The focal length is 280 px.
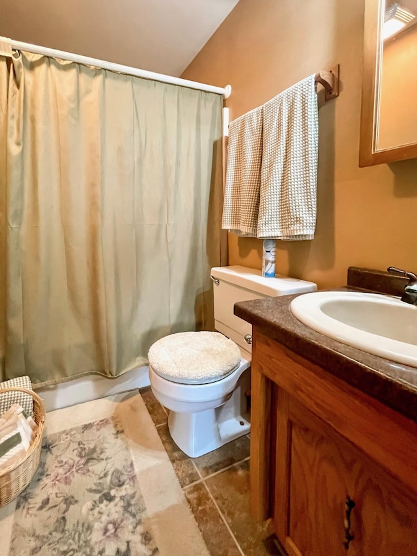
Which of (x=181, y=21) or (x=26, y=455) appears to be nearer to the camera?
(x=26, y=455)

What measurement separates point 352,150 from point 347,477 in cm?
96

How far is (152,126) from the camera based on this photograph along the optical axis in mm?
1525

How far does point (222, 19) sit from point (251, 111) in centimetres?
75

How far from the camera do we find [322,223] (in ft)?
3.63

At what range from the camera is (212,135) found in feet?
5.52

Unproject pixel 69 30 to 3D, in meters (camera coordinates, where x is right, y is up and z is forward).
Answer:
(-0.83, 1.47, 1.67)

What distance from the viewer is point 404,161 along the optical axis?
0.82 meters

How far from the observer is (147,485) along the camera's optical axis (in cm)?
108

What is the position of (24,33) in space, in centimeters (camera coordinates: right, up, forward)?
(-110, 146, 168)

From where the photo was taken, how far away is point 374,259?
93 cm

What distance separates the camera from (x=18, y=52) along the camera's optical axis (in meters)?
1.24

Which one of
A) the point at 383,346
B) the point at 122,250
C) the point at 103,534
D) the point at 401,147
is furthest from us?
the point at 122,250

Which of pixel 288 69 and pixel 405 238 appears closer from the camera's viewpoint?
pixel 405 238

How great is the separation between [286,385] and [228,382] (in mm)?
496

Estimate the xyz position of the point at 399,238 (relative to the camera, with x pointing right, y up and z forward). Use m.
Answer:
(0.58, 0.12, 0.86)

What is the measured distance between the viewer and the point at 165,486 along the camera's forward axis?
1.08 meters

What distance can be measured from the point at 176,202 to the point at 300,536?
1.50 meters

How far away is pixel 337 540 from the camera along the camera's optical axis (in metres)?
0.59

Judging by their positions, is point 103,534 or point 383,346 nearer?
point 383,346

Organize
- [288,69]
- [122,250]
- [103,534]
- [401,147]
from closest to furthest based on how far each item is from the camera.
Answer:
1. [401,147]
2. [103,534]
3. [288,69]
4. [122,250]

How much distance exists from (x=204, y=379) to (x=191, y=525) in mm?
468

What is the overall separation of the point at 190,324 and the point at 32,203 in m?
1.07
